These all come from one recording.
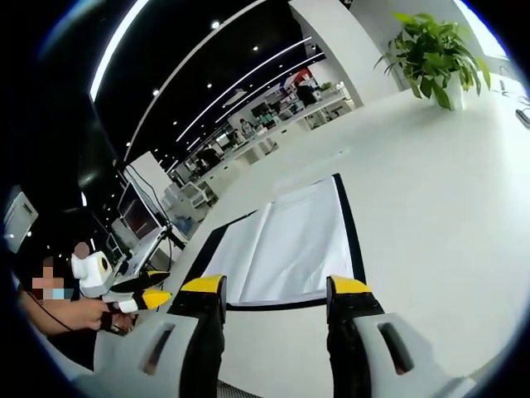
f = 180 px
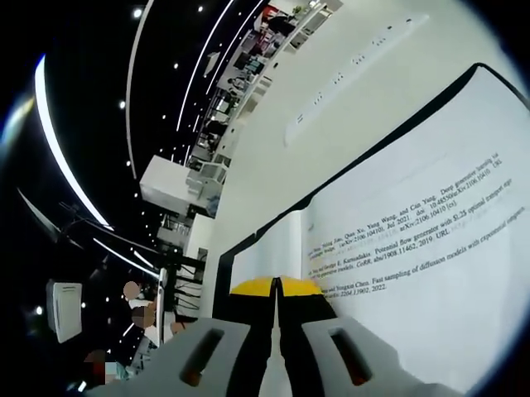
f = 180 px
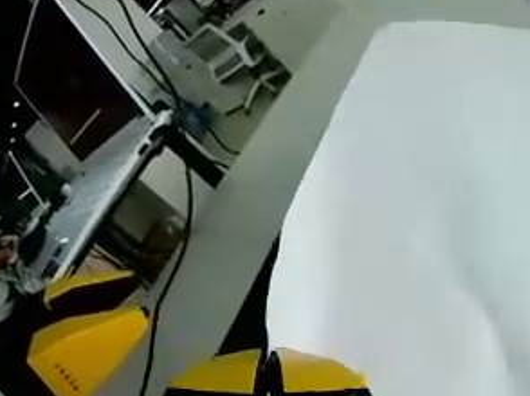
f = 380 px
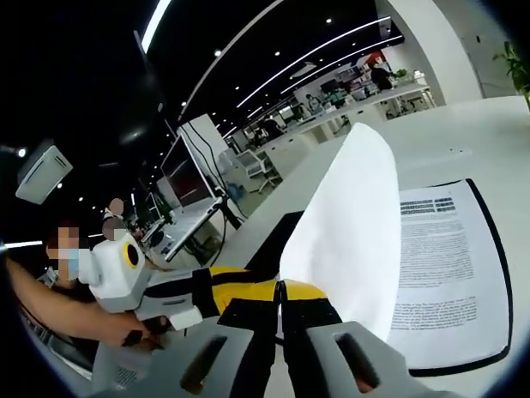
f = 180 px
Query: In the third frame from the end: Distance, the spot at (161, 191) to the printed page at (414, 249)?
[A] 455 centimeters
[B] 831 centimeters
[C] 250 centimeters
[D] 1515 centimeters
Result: [A] 455 centimeters
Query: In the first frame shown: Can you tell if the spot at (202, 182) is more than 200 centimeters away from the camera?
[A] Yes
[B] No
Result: [A] Yes
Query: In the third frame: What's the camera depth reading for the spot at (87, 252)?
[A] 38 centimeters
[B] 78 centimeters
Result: [A] 38 centimeters
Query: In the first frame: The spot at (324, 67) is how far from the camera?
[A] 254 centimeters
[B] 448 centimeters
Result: [B] 448 centimeters
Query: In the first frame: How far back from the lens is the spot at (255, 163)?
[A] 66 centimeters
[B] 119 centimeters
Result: [B] 119 centimeters
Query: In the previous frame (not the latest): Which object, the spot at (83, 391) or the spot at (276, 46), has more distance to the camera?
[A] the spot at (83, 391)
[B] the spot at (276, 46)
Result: [B] the spot at (276, 46)
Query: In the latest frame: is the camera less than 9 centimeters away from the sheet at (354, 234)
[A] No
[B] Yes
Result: [A] No
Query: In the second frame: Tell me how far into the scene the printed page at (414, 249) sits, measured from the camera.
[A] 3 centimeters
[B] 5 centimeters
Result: [B] 5 centimeters
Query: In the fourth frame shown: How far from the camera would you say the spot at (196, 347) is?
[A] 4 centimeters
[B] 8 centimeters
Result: [A] 4 centimeters
